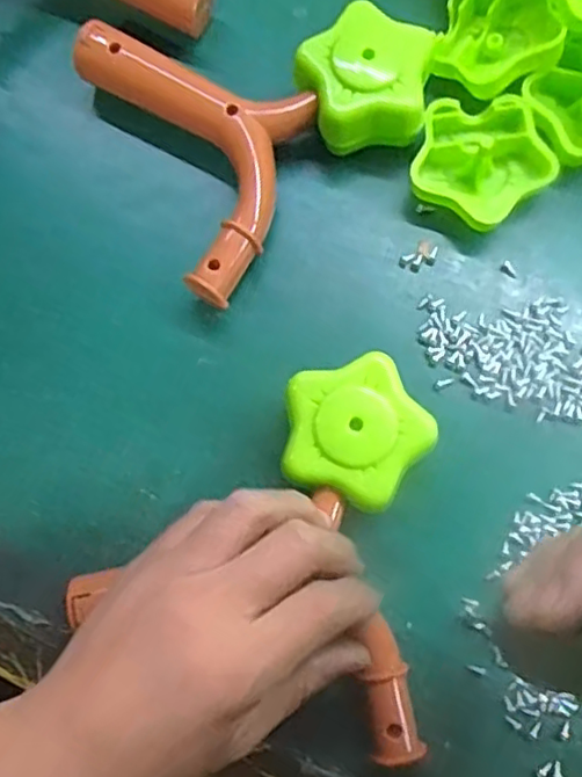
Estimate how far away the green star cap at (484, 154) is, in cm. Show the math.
Edge pixels: (410, 164), (559, 164)
True size ≈ 7.4 cm
Size in pixels = 559 - 410 = 149 px
Focal length ≈ 720 px
Distance = focal length · true size / size in pixels = 720 · 7.4 / 149 = 35.8 cm
